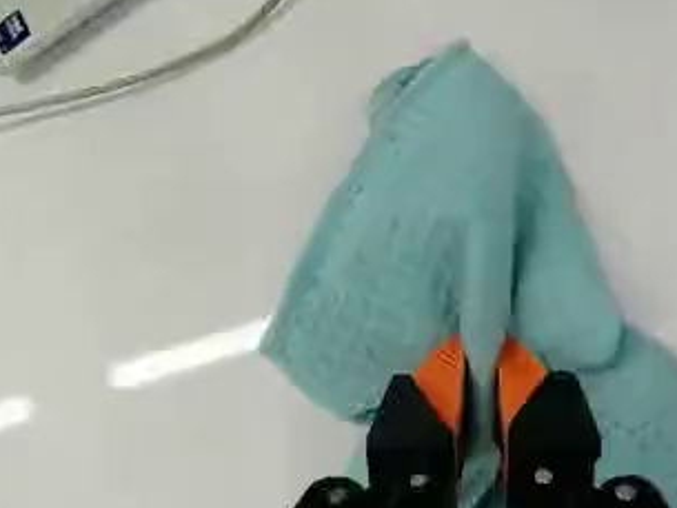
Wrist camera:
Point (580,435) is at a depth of 12.5 cm.
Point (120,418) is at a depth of 26.0 cm.
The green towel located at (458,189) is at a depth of 19.7 cm.
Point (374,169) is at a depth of 21.4 cm.
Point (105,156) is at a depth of 28.7 cm.
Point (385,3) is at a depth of 25.0 cm.
